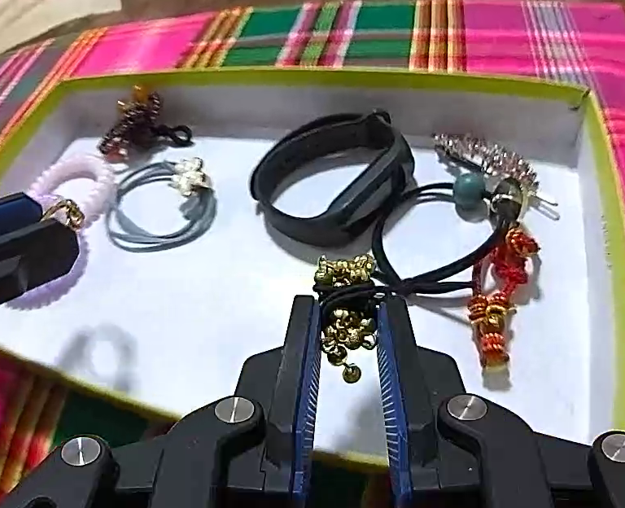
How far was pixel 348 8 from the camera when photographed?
11.79 inches

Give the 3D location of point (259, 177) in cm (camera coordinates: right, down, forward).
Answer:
(-2.2, -3.0, 19.9)

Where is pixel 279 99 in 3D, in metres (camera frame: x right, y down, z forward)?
(-0.016, -0.071, 0.224)

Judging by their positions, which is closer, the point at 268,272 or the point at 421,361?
the point at 421,361

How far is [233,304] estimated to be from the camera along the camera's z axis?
0.18 meters

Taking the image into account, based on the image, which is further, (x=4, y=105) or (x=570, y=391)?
(x=4, y=105)

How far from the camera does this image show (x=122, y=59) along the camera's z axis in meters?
0.32

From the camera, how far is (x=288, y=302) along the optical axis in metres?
0.18

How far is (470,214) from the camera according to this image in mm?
189

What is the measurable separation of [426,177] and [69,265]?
0.466 ft

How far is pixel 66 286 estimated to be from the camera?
0.20 m

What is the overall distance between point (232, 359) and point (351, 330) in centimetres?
6.6

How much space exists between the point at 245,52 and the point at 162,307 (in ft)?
0.58

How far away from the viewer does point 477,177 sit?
185 millimetres

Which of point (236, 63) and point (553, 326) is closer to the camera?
point (553, 326)

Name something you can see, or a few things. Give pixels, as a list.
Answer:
- black band (340, 182)
- black cord (344, 304)
- grey hair tie (161, 211)

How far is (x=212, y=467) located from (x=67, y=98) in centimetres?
26.1

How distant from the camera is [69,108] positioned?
0.26 metres
